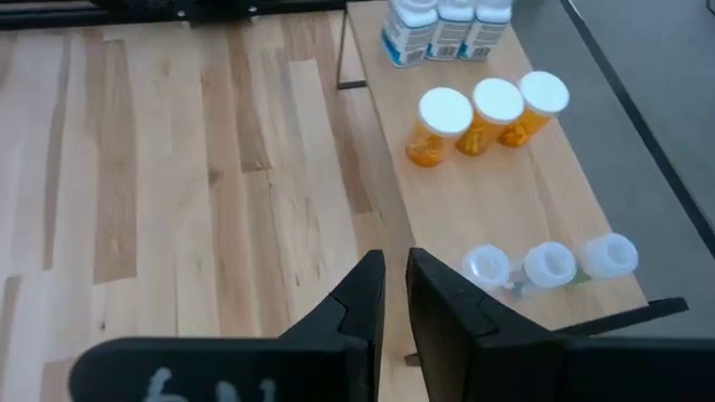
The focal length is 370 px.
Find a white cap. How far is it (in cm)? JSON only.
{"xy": [497, 98], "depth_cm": 31.4}
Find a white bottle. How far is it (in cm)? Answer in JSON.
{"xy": [410, 21], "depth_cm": 35.6}
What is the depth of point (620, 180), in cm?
149.6
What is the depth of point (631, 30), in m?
1.879
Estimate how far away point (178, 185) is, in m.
0.472
